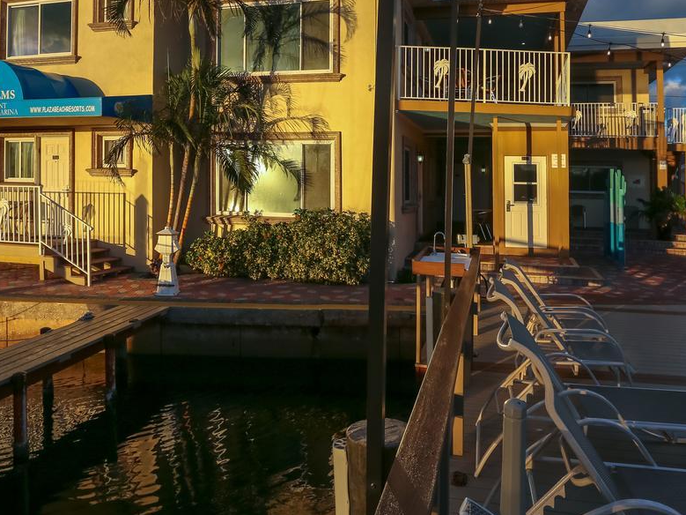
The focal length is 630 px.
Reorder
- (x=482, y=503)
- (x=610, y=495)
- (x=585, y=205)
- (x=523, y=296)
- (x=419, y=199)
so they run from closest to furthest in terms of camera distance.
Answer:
(x=610, y=495) → (x=482, y=503) → (x=523, y=296) → (x=419, y=199) → (x=585, y=205)

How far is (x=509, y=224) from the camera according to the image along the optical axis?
14.2 m

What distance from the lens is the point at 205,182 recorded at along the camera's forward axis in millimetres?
12780

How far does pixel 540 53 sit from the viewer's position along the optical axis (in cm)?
1228

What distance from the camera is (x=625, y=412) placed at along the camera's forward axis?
3733 millimetres

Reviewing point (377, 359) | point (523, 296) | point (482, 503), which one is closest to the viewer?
point (377, 359)

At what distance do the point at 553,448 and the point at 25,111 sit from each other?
419 inches

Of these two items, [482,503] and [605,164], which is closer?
[482,503]

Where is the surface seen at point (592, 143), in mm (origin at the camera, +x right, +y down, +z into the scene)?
(7376, -3376, 18172)

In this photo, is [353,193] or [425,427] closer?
[425,427]

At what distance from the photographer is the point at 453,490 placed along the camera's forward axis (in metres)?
3.67

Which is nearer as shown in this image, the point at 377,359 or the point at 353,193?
the point at 377,359

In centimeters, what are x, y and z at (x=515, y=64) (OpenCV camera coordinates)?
(391, -436, 1384)

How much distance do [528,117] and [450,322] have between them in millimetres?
10567

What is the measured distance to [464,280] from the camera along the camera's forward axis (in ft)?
15.8

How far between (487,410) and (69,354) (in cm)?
487

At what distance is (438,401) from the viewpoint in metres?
2.24

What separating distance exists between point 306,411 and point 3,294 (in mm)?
5836

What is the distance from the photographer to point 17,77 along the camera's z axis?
1129 cm

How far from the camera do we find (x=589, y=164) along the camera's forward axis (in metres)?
20.1

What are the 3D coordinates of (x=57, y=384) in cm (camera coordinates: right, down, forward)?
(-393, 174, 887)

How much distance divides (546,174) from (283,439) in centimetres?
952

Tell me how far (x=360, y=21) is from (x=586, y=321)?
734 cm
